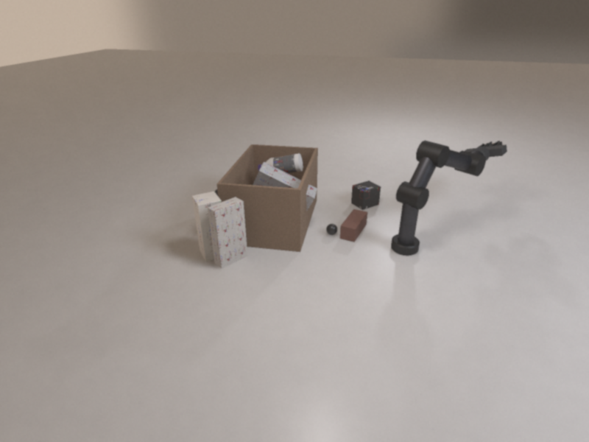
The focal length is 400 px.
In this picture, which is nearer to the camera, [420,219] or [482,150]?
[482,150]

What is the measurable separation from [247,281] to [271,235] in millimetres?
185

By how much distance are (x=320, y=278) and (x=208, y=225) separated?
36.7cm

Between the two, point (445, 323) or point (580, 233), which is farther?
point (580, 233)

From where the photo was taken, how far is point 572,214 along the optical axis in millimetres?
1504

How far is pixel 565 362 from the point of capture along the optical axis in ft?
2.964

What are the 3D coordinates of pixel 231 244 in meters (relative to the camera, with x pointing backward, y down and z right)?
(-1.215, 0.072, -0.190)

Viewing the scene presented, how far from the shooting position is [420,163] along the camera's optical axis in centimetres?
119.8

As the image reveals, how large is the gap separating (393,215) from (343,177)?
39.4 centimetres

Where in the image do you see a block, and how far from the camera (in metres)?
[353, 225], 1.337 metres

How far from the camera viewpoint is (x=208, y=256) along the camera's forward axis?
4.099ft

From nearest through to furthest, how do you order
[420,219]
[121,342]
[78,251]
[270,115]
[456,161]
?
[121,342] < [456,161] < [78,251] < [420,219] < [270,115]

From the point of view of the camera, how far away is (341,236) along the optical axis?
4.452ft

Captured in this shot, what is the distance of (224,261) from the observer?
3.997 feet

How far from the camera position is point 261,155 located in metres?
1.564

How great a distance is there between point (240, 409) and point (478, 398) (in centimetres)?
48.5

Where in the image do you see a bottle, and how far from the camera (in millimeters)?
[286, 163], 1402 millimeters

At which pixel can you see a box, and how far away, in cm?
(227,231), 118.5 cm

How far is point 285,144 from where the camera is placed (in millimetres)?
2227

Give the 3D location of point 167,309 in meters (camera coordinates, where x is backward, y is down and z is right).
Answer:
(-1.068, 0.233, -0.336)
